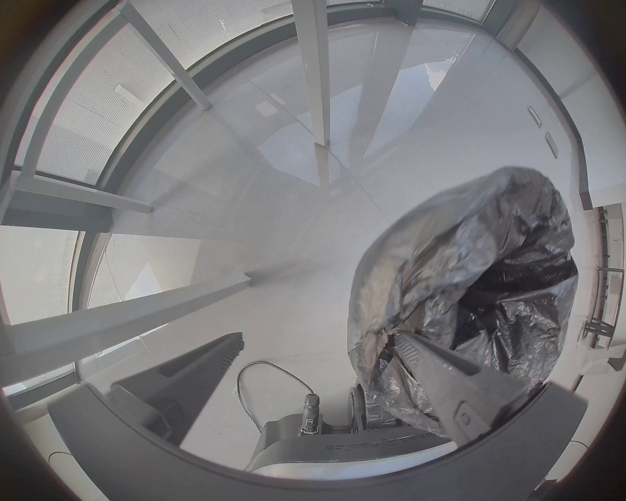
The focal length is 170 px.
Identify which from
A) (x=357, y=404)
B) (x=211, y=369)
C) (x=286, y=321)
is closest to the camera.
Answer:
(x=211, y=369)

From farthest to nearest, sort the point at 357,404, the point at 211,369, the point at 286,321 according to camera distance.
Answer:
the point at 286,321, the point at 357,404, the point at 211,369

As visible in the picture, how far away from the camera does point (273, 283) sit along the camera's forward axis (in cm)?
32.4

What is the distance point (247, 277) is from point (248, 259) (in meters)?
0.037

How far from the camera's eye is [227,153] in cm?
33.0

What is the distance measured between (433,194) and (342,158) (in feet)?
0.671

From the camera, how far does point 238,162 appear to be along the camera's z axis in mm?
328

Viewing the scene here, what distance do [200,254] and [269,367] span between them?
0.296 meters

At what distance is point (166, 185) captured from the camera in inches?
13.52

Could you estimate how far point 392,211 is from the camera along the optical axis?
30.6cm

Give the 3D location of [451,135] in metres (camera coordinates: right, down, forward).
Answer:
(0.341, -0.286, 0.288)

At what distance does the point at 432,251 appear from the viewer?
7.6cm

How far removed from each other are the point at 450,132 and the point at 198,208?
0.640 metres

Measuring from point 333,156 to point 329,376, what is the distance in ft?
1.526

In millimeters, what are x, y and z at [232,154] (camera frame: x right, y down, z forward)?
(-183, -221, 328)

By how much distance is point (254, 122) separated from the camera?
0.325 meters

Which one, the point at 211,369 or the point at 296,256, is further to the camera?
the point at 296,256

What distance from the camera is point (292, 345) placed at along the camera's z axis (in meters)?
0.322

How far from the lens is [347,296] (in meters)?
0.311

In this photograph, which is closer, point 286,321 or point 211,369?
point 211,369

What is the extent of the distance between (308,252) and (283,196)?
0.121 meters

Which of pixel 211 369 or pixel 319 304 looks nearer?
pixel 211 369

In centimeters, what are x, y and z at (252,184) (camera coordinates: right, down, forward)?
(-12.6, -13.9, 32.5)
